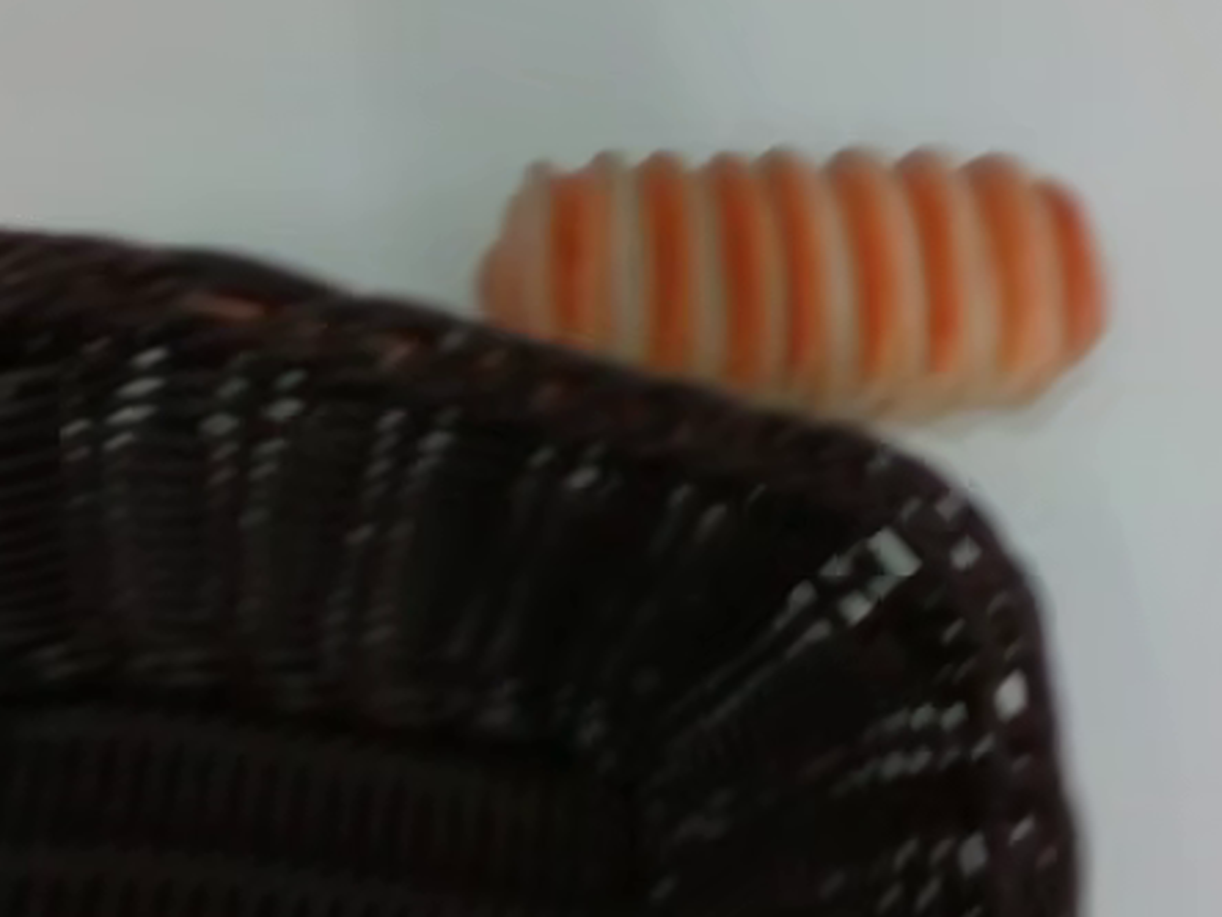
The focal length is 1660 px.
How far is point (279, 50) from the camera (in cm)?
40.1
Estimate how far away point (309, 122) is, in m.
0.39
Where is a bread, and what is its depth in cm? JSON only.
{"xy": [796, 276], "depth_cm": 34.6}
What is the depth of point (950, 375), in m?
0.37
